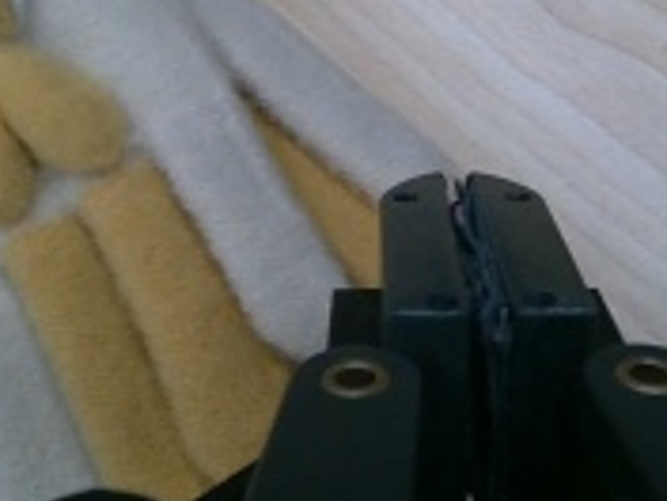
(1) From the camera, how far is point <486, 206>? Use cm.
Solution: 9.3 cm
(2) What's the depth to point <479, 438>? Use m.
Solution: 0.079 m
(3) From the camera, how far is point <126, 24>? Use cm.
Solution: 16.1 cm
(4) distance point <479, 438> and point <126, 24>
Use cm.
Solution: 11.6 cm
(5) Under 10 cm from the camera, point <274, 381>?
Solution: no
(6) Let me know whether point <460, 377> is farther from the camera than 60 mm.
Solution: yes
